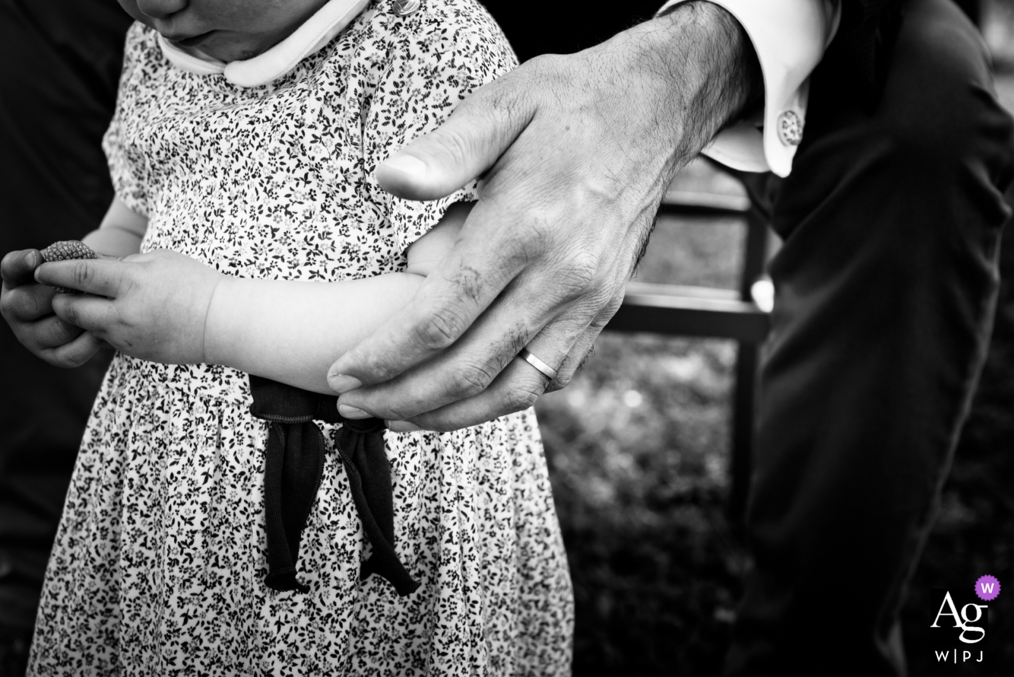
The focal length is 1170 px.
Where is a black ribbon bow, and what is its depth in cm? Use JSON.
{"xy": [307, 474], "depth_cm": 71.0}
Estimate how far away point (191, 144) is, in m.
0.74
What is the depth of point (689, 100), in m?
0.77
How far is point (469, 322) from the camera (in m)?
0.66
